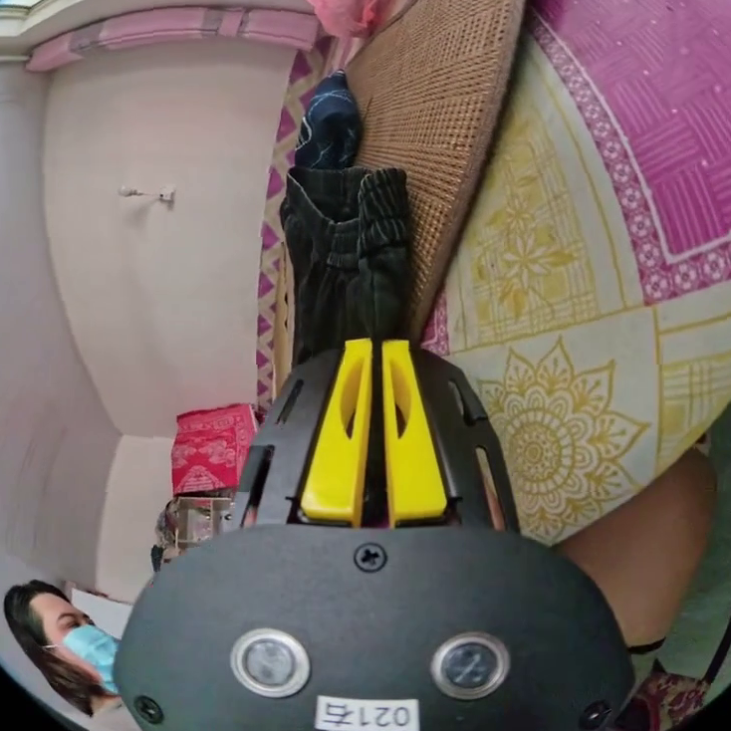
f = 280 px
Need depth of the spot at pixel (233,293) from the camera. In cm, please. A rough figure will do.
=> 264 centimeters
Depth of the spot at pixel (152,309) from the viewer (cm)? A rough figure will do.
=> 246 centimeters
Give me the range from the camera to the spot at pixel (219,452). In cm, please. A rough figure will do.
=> 337 centimeters
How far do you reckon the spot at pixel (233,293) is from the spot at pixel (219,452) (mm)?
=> 2066 millimeters
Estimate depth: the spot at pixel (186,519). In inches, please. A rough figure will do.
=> 122 inches
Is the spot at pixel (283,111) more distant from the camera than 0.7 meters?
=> yes
